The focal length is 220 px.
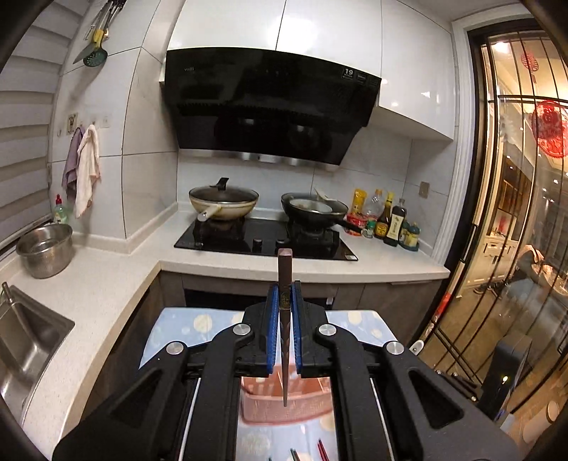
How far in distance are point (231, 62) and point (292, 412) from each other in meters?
1.038

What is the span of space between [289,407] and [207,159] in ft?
3.857

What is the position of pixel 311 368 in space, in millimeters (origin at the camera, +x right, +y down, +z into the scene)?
(9, 47, 63)

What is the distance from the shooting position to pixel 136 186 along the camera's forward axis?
2.230 ft

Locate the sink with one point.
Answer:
(21, 340)

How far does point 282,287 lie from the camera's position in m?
0.113

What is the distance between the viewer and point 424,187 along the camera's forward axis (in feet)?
3.668

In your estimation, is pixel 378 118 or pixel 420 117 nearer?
pixel 420 117

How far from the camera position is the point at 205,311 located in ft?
1.781

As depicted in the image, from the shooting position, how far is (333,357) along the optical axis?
0.213 feet

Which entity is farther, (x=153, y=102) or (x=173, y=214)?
(x=173, y=214)

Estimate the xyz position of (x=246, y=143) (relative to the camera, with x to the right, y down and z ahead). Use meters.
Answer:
(-0.194, -0.439, 1.036)

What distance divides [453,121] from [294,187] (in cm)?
101.1

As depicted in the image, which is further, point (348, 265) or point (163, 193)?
point (163, 193)

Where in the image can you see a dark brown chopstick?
(285,305)

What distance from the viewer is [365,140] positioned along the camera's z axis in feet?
3.923

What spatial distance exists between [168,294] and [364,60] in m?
1.248

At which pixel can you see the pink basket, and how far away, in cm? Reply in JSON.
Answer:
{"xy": [307, 406], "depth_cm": 27.2}

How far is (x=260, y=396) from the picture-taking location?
0.238 metres

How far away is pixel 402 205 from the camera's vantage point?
3.523ft
